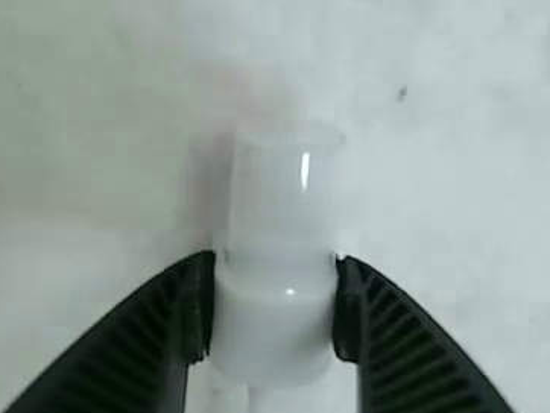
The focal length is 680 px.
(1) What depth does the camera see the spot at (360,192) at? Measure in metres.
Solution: 0.145 m
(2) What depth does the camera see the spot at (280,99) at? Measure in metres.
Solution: 0.137 m
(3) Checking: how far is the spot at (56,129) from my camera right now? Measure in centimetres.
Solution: 13.9 cm
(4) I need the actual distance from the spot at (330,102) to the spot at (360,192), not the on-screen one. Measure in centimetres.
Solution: 2.0 cm
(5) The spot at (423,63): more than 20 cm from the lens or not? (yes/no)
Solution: no
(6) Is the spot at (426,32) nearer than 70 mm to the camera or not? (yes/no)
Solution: no
